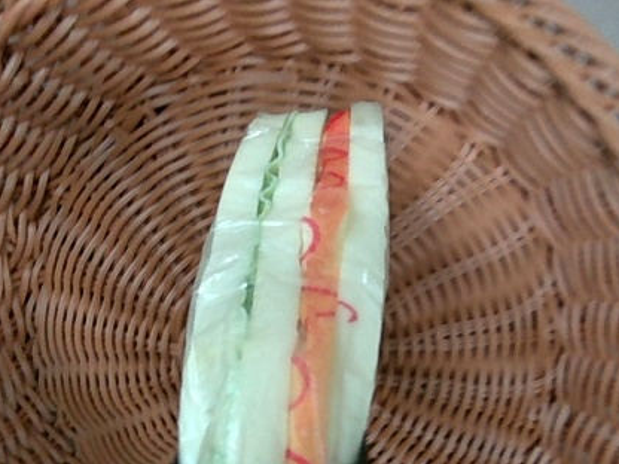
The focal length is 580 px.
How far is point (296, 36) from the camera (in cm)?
19.7
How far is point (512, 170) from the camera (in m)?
0.205
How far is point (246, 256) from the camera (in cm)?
16.2
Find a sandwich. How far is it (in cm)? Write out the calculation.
Position in the image: (287, 366)
Edges: (184, 350), (375, 371)
Size in pixels = √((375 - 184)² + (371 - 350)²) = 192 px
Real size ≈ 5.0 cm
Distance from the camera = focal length · real size / size in pixels = 580 · 5.0 / 192 = 15.1 cm
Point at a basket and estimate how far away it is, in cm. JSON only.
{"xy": [37, 277], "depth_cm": 24.3}
